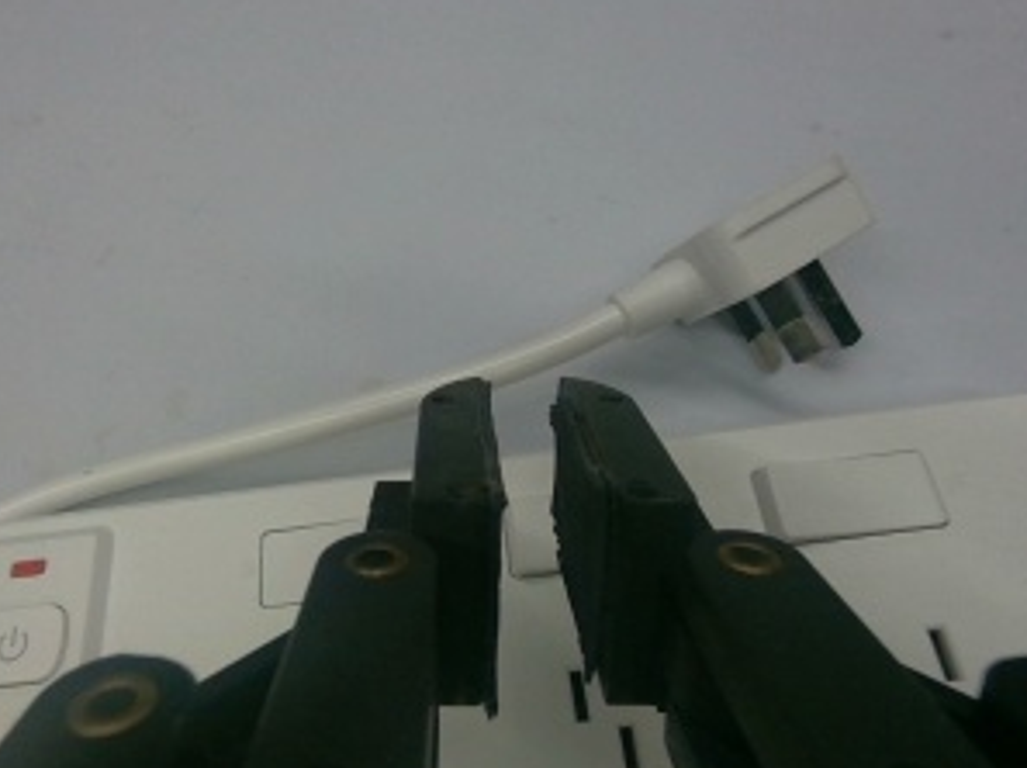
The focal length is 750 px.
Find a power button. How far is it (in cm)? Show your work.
Pixel: (15, 645)
Opposite edges: (15, 610), (15, 683)
Span in the image = 683 - 610 = 73 px
True span ≈ 1.2 cm
Depth = focal length * true span / span in the image = 750 * 1.2 / 73 = 12.3 cm
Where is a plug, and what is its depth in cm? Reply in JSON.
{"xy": [745, 268], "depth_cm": 14.3}
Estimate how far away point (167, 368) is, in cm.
18.6
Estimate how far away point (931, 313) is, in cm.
17.1
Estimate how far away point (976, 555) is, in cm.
12.2
